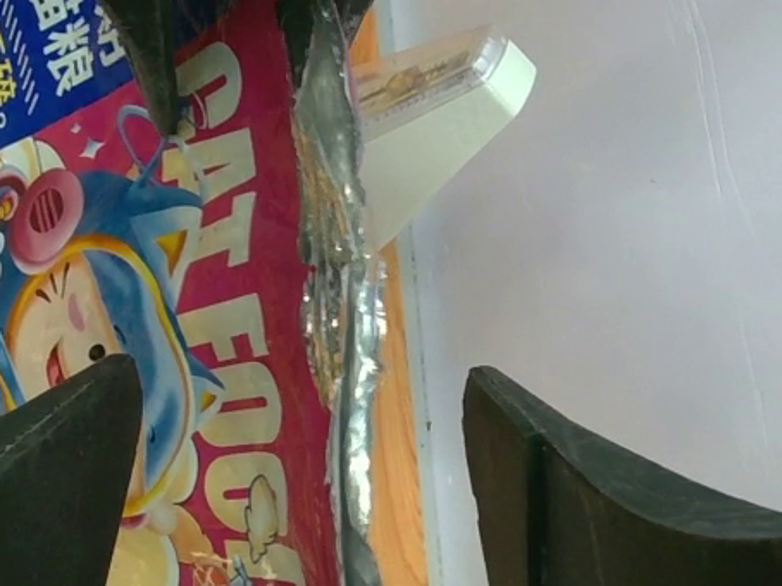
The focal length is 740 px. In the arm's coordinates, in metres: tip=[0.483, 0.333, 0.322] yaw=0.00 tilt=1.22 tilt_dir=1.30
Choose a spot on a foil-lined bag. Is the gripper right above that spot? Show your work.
Foil-lined bag: pixel (80, 236)
Where the gripper would land: (299, 378)
Offset right in the picture: about -0.023 m
Offset up in the picture: about 0.048 m
Picture right, in the arm's axes = (cos(yaw), sin(yaw)) = (cos(0.00), sin(0.00)) = (1.000, 0.000)
Picture up, in the arm's axes = (-sin(yaw), cos(yaw)) = (0.000, 1.000)
Move = offset right * picture right + offset up * picture up = -0.023 * (1.000, 0.000) + 0.048 * (0.000, 1.000) = (-0.023, 0.048) m
Target = tip + move = (0.483, 0.333) + (-0.023, 0.048) = (0.460, 0.381) m
Distance to move = sqrt((-0.023)^2 + 0.048^2) = 0.053 m
Lined up (within 0.02 m)? 0.053 >= 0.02, so no
